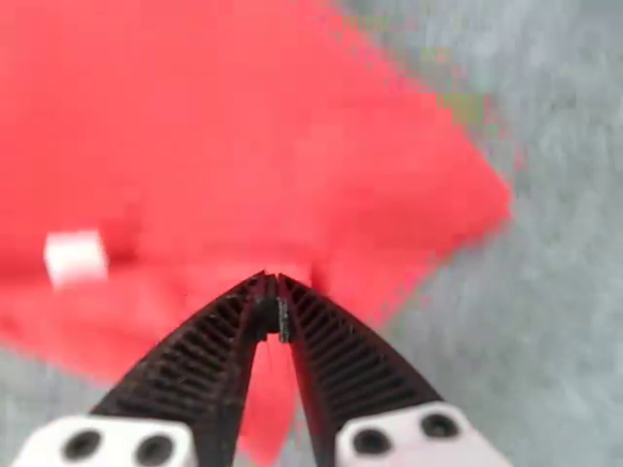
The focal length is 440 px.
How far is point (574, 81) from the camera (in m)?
0.167
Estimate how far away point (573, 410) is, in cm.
21.6
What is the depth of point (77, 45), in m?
0.149
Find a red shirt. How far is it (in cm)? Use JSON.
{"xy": [244, 126], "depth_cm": 16.1}
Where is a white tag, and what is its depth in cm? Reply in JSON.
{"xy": [76, 258], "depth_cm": 17.0}
